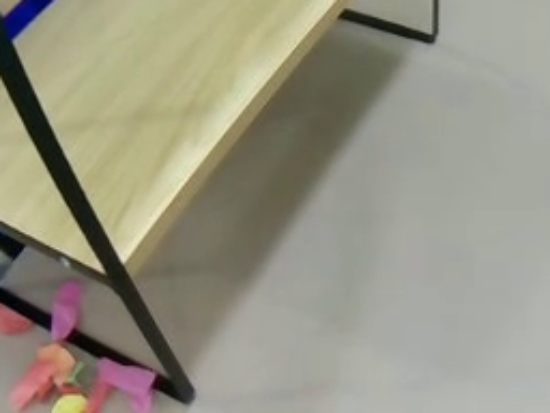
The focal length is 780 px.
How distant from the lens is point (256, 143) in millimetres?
671

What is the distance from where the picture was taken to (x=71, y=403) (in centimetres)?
53.2

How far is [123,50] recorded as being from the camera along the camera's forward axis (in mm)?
515

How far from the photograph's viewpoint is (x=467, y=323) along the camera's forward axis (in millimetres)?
537

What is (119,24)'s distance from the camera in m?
0.53

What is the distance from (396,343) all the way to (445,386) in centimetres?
4.8

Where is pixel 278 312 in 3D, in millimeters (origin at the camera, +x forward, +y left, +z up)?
(565, -2, -77)

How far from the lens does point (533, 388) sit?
0.50 m

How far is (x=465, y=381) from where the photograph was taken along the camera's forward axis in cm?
51.0

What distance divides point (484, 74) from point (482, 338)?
0.882 ft

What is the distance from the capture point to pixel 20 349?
577mm

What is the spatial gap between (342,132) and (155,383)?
0.27 metres

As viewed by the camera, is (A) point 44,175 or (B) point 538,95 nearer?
(A) point 44,175

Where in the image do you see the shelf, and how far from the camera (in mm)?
(151,11), 537 mm

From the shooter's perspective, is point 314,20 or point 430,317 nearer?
point 314,20

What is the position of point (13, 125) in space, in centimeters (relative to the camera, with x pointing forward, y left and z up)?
(48.6, 17.0, 5.3)

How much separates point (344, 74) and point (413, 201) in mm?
160

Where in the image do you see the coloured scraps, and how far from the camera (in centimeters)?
(48, 377), 55.2 centimeters

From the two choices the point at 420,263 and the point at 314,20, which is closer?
the point at 314,20
